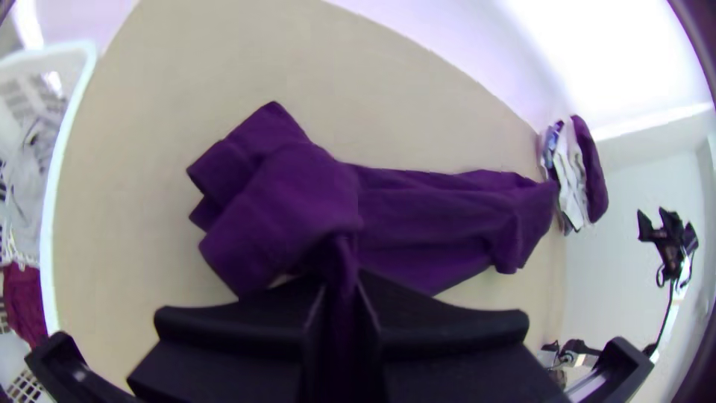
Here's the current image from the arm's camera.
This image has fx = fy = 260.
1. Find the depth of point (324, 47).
approximately 26.8 cm
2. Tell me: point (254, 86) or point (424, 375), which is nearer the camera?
point (424, 375)
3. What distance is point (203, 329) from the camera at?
approximately 3.8 cm
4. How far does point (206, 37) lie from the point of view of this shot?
approximately 20.1 cm
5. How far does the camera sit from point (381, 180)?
approximately 25.7 cm
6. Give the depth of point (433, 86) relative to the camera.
approximately 35.7 cm
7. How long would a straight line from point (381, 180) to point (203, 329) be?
approximately 23.4 cm
